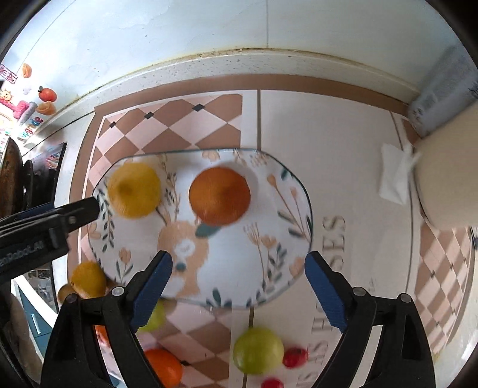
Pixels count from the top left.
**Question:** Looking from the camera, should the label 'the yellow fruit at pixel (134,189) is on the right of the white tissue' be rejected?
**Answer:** yes

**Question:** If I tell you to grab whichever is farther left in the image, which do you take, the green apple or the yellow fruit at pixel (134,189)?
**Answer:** the yellow fruit

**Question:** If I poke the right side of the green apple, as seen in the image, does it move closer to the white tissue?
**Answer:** no

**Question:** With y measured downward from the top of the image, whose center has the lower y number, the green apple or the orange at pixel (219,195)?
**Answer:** the orange

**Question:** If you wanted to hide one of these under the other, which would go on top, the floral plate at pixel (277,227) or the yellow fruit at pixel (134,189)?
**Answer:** the floral plate

